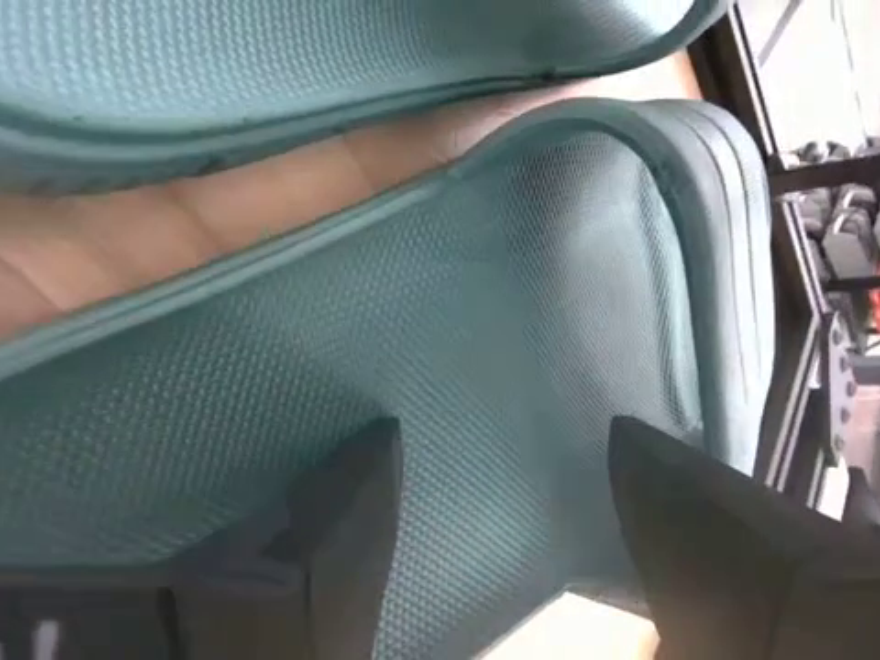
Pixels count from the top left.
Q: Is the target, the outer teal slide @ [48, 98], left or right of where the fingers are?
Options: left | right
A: left
